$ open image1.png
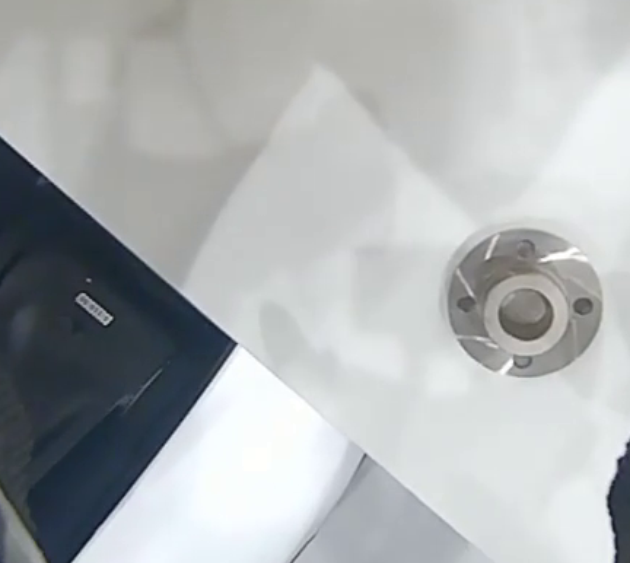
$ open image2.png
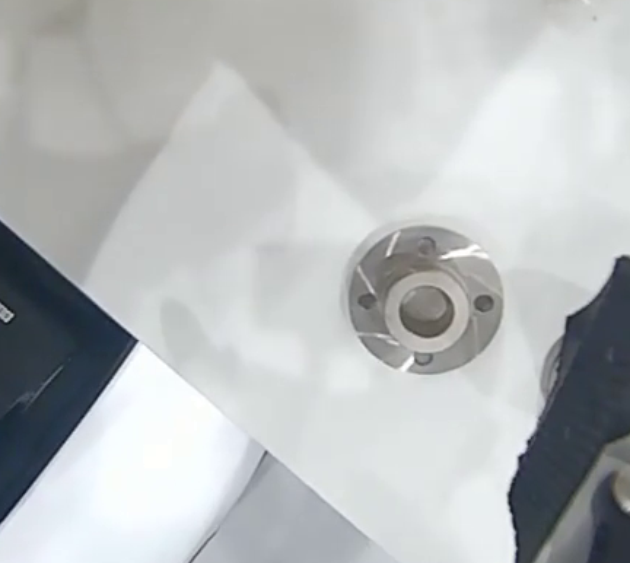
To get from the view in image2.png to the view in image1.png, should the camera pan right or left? left
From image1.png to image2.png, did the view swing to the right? yes
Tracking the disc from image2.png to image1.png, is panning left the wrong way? yes
